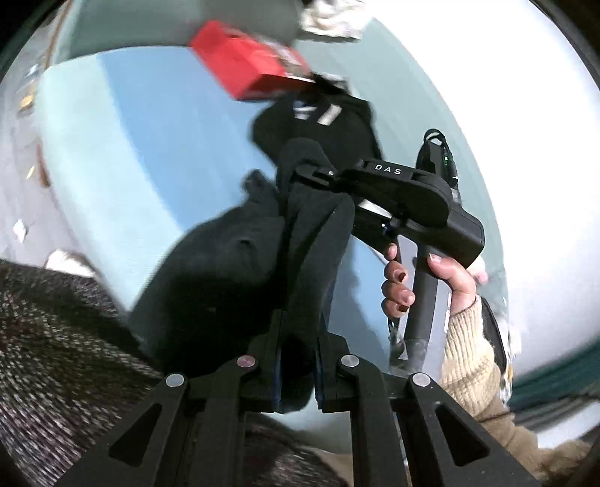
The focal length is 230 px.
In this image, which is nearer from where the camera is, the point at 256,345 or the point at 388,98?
the point at 256,345

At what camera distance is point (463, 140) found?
0.535 m

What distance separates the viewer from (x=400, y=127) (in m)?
0.573

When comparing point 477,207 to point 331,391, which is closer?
point 331,391

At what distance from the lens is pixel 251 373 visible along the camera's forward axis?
0.070m

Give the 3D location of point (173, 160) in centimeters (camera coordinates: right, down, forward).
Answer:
(-13.7, -10.2, 21.6)

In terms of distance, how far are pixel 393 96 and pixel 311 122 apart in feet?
1.262

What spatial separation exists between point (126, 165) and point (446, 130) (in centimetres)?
79.0

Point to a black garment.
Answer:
(240,270)

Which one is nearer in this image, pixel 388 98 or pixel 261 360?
pixel 261 360

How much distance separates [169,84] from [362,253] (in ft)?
1.489

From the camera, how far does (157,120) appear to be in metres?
0.208

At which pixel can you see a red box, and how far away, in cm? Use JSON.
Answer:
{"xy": [244, 67], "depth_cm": 27.8}

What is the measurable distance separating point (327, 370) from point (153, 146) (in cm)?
26.3

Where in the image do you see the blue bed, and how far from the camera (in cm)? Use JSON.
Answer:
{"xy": [141, 135], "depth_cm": 18.9}

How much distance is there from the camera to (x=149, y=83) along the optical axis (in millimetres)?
204

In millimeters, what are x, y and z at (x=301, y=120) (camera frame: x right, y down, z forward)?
(9, -232, 359)

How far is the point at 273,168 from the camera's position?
12.97 inches

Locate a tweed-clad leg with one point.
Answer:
(56,336)

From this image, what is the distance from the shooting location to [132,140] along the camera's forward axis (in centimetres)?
17.9

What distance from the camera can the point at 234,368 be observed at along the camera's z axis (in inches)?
2.77
